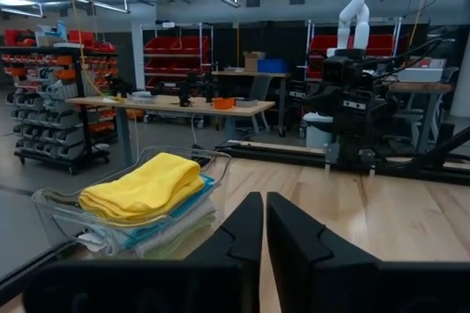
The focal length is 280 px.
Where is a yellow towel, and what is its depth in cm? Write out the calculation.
Location: (144, 188)
Endpoints: (97, 215), (199, 167)
Span in the image = sqrt((199 - 97)**2 + (215 - 167)**2) = 113 px
Real span ~ 15.4 cm
Depth = focal length * real span / span in the image = 280 * 15.4 / 113 = 38.2 cm
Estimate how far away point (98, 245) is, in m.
0.34
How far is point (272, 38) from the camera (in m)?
4.42
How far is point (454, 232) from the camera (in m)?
0.47
